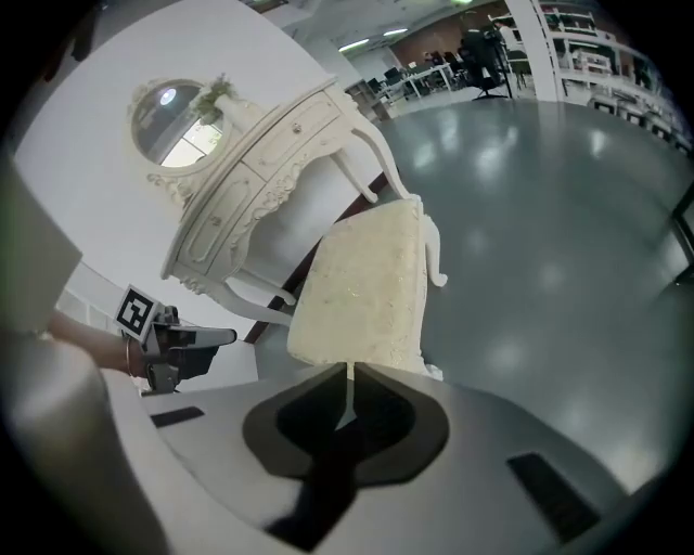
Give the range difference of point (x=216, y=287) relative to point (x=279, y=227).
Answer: -42.6 centimeters.
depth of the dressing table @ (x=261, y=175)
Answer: 45.4 centimeters.
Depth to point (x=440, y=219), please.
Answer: 74.2 centimeters.
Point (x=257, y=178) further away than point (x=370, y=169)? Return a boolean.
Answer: False
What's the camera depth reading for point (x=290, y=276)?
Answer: 115.4 centimeters.
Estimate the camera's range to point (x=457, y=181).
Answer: 76.6 centimeters.
